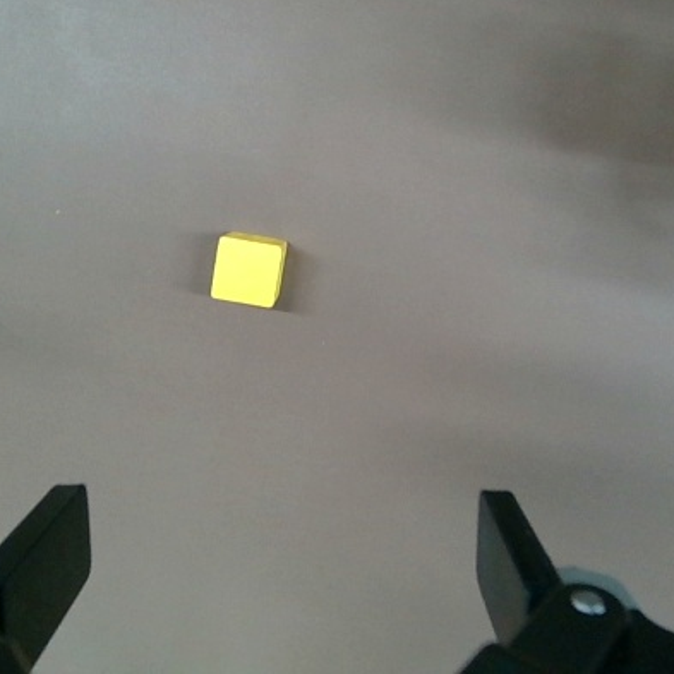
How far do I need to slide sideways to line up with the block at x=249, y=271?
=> left by 5.1 cm
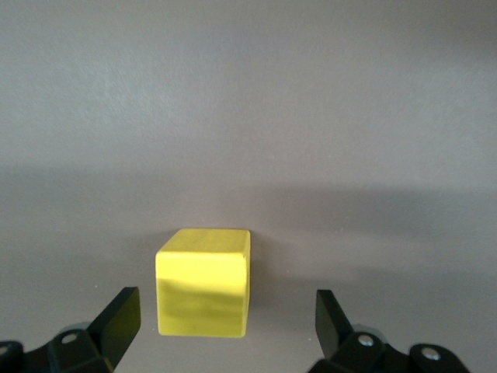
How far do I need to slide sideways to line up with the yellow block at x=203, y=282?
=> left by 1.5 cm
